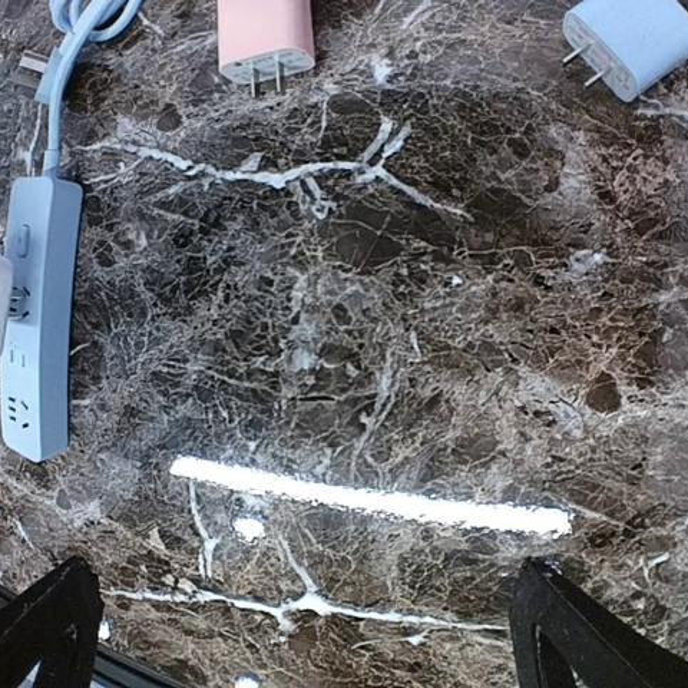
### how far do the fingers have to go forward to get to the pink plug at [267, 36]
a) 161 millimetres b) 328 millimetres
a

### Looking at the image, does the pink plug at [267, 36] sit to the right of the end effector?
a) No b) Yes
a

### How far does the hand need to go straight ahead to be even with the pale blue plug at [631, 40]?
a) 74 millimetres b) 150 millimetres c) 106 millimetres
c

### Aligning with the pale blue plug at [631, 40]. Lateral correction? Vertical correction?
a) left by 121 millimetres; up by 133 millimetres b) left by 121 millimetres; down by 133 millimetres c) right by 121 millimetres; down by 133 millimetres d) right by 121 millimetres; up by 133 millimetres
d

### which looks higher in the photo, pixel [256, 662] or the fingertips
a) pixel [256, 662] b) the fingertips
b

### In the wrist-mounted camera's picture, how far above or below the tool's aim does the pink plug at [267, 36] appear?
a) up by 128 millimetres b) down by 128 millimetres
a

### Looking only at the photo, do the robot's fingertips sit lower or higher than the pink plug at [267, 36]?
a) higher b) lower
b

